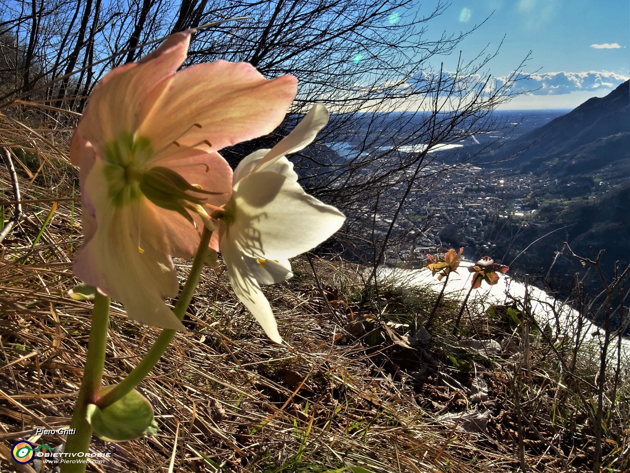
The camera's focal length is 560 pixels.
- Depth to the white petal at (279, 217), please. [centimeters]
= 15.3
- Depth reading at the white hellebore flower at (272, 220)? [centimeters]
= 15.3
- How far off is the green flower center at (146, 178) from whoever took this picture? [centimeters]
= 14.3
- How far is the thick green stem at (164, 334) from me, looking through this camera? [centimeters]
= 13.5
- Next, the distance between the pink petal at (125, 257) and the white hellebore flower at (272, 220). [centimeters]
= 3.9
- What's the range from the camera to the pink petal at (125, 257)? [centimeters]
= 14.0
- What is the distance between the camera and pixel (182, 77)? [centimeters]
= 13.8
